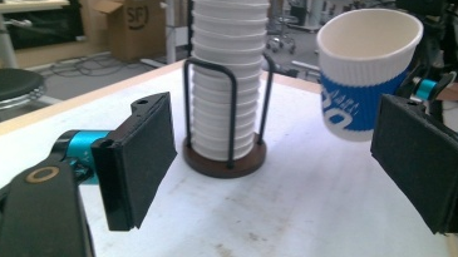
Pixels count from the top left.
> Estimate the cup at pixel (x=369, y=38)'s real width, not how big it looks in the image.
6.5 cm
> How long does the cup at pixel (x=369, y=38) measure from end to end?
11.4 cm
